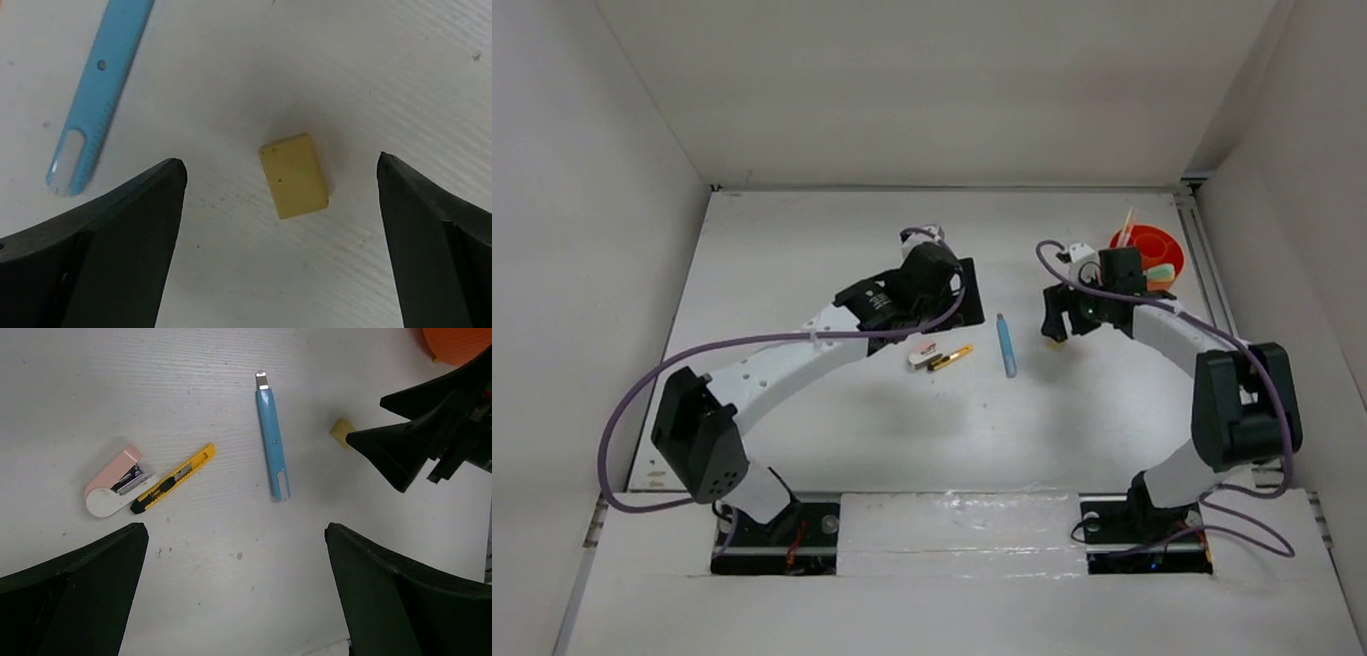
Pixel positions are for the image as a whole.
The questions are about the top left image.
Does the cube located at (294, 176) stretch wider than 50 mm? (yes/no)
no
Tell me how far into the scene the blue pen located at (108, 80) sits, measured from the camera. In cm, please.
roughly 19.5 cm
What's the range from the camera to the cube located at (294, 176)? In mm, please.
roughly 185 mm
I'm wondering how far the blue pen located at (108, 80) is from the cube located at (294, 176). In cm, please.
roughly 9.5 cm
